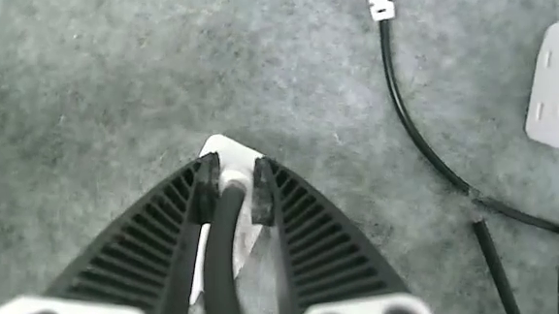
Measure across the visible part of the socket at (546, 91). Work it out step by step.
True span ≈ 4.4 cm
Opposite edges: (546, 30), (546, 144)
Apparent span = 144 - 30 = 114 px
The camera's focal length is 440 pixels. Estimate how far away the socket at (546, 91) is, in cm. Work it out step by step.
Distance = focal length × true span / apparent span = 440 × 4.4 / 114 = 17.0 cm
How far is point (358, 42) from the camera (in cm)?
17.3
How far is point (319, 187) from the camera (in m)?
0.167
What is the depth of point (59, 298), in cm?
7.7
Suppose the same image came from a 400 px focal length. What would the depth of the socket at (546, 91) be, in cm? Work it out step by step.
Distance = focal length × true span / apparent span = 400 × 4.4 / 114 = 15.4 cm
